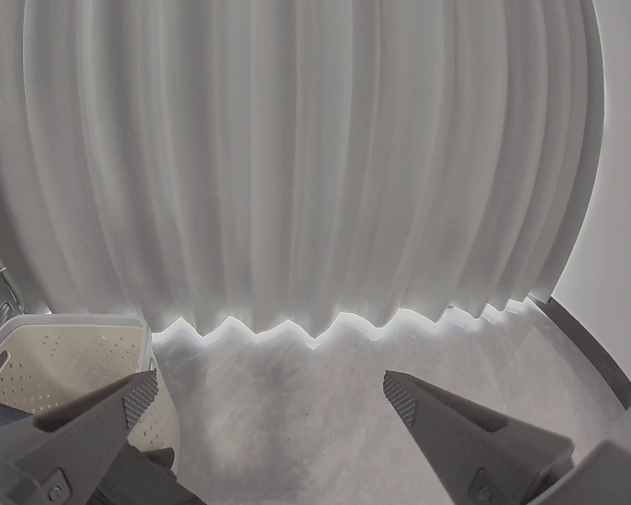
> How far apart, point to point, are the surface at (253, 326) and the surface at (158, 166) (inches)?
22.7
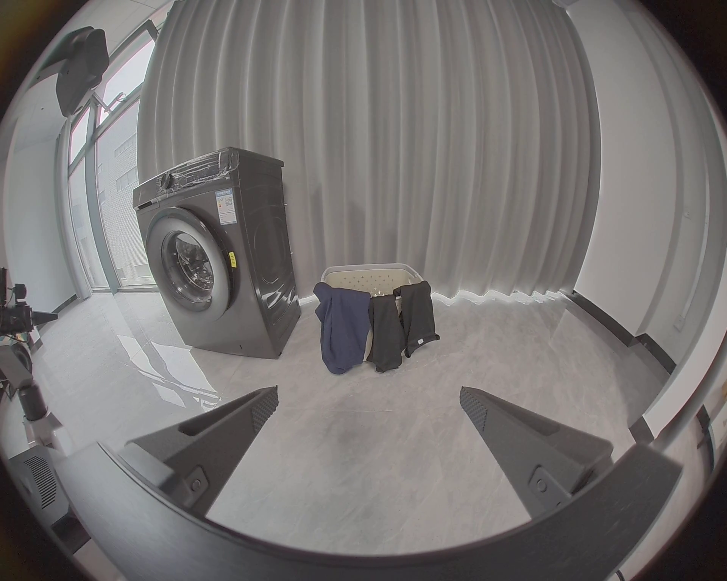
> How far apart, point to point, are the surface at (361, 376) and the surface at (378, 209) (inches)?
33.3
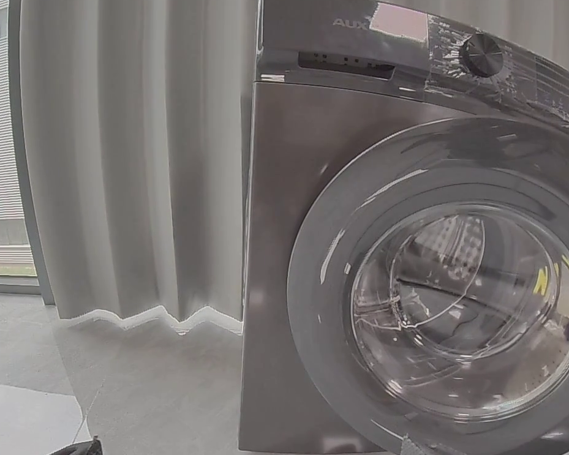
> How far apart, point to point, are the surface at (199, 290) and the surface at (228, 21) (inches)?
32.2
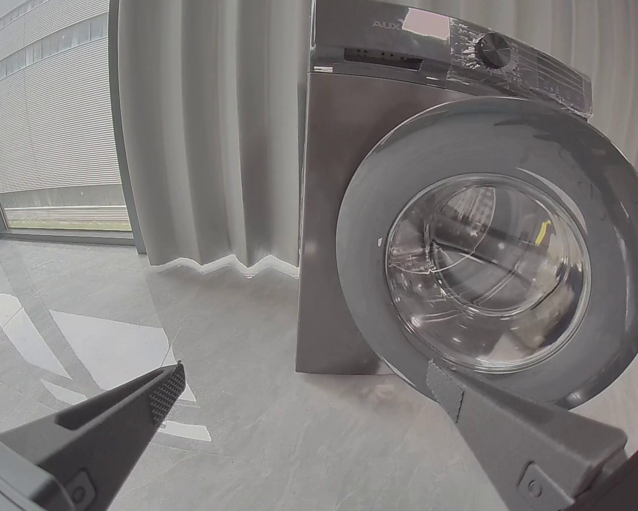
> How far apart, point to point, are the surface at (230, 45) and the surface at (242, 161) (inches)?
15.9
